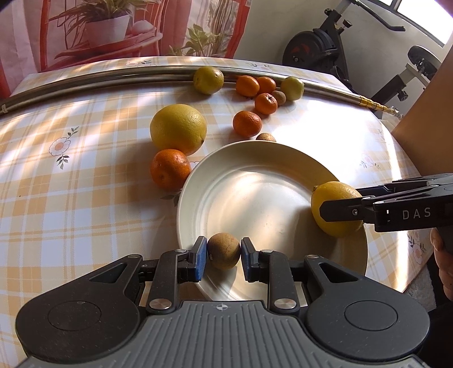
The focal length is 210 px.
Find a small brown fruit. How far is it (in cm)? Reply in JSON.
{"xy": [265, 138], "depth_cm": 24.9}
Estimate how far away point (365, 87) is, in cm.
96.4
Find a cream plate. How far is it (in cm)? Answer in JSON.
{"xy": [255, 181], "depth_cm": 22.9}
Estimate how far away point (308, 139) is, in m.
0.307
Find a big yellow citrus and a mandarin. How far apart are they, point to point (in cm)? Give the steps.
Big yellow citrus: pixel (178, 129), depth: about 19.1 cm
Mandarin: pixel (170, 169), depth: about 18.0 cm
Gap in the image plane: about 4.0 cm
Depth gap = 19.1 - 18.0 = 1.1 cm
Straight-line distance = sqrt(gap in the image plane^2 + depth gap^2) = sqrt(4.0^2 + 1.1^2) = 4.1 cm
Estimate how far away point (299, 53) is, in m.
1.101
